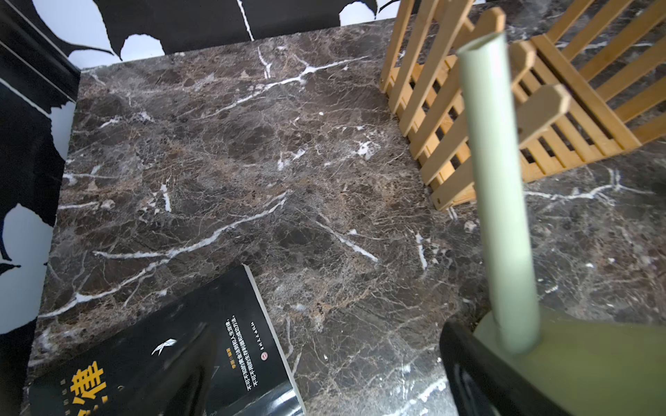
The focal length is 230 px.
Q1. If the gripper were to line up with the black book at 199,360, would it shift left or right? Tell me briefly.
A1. Relative to the gripper, the black book at 199,360 is on the left.

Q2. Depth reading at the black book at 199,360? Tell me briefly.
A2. The range from the camera to the black book at 199,360 is 0.082m.

